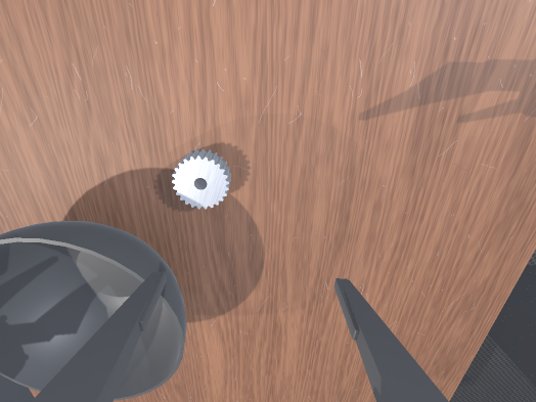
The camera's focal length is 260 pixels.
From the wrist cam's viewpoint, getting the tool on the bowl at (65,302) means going down.
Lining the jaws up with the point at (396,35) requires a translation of 9.4 cm right and 8.9 cm up.
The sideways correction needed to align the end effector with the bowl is 18.7 cm left.
